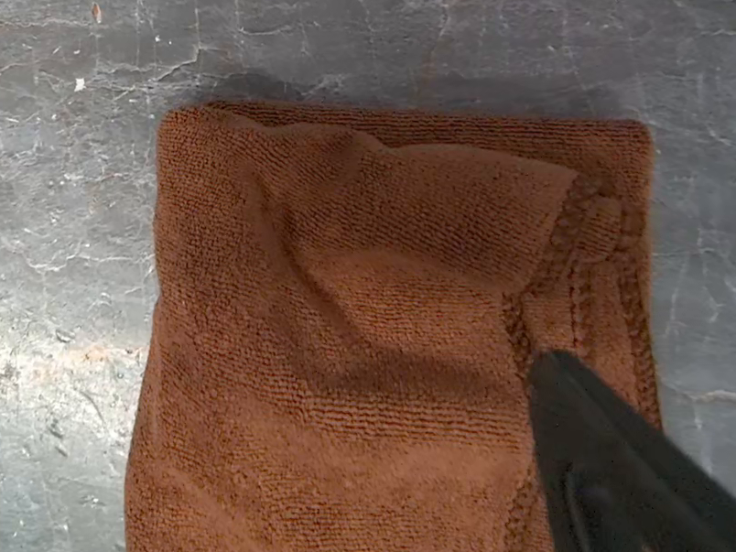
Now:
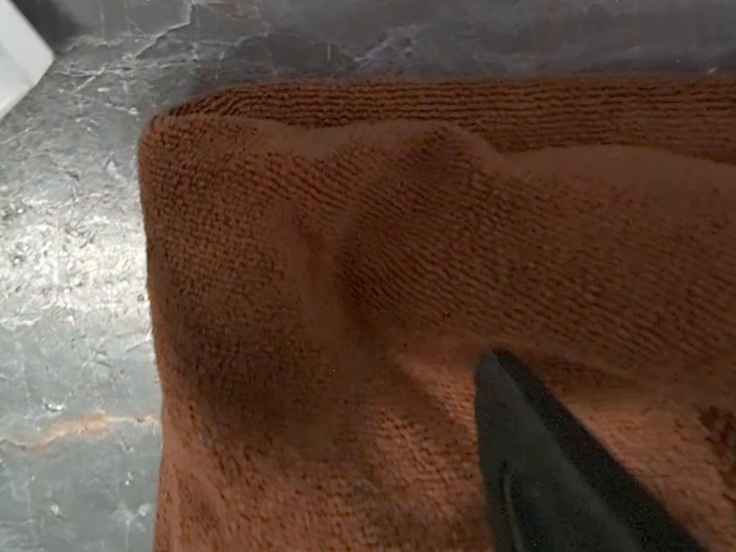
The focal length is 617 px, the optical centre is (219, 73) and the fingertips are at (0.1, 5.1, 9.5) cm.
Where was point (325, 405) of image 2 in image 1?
[265, 284]
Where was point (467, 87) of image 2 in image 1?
[369, 111]
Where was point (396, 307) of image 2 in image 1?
[315, 232]
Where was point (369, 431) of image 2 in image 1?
[292, 311]
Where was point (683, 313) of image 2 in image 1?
[472, 222]
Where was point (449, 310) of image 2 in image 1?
[343, 229]
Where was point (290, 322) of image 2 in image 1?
[247, 230]
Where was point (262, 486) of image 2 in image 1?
[221, 331]
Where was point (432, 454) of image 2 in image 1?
[333, 335]
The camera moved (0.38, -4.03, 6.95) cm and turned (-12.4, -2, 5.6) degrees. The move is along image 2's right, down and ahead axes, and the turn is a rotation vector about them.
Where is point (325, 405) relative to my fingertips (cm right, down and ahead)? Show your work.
Match in image 1: (265, 284)
Lens distortion: small
Corrected for the turn = (265, 284) rotated by (12.4, 2, -5.6) degrees = (297, 138)
Parallax in y = 138 - 405 = -267 px
Pixels from centre = 138 - 73 = 65 px
Depth = (focal length * move down - pixels from centre * move ahead) / parallax = (617 * (-4.03) - 65 * 6.95) / (-267) = (-2486.51 - 451.75) / (-267) = -2938.26 / (-267) = 11.0 cm
Right of the camera ≈ 1.9 cm
Down from the camera ≈ 5.5 cm
From the fingertips = (right, down, depth) - fingertips = (1.9, 5.5, 11.0) - (0.1, 5.1, 9.5) = (1.8, 0.4, 1.5) cm
If I closed now, would that point be between the fingertips? maybe
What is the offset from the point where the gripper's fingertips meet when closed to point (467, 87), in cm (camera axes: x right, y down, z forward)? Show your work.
Match in image 1: (369, 111)
Lens distortion: small
Corrected for the turn = (369, 111) rotated by (12.4, 2, -5.6) degrees = (391, -40)
Parallax in y = -40 - 87 = -127 px
Pixels from centre = -40 - 73 = -113 px
Depth = (focal length * move down - pixels from centre * move ahead) / parallax = (617 * (-4.03) - (-113) * 6.95) / (-127) = (-2486.51 - (-785.35)) / (-127) = -1701.16 / (-127) = 13.4 cm
Right of the camera = (x - centre x) * depth / focal length = (467 - 219) * 13.4 / 617 = 5.4 cm
Down from the camera = (y - centre y) * depth / focal length = (87 - 73) * 13.4 / 617 = 0.3 cm
From the fingertips = (right, down, depth) - fingertips = (5.4, 0.3, 13.4) - (0.1, 5.1, 9.5) = (5.3, -4.8, 3.9) cm
If I closed now, would that point be between the fingertips? no
